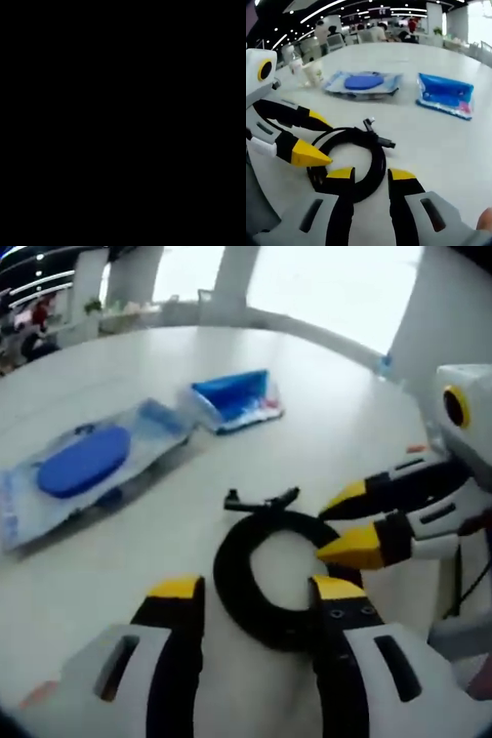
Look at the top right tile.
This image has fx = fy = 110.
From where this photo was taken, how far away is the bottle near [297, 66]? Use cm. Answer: 29.3 cm
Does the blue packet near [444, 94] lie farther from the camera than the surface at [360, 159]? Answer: yes
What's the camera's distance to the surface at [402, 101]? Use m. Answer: 0.206 m
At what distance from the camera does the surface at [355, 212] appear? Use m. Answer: 0.093 m
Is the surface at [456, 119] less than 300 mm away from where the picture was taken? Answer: yes
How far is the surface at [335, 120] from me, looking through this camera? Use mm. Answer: 199 mm
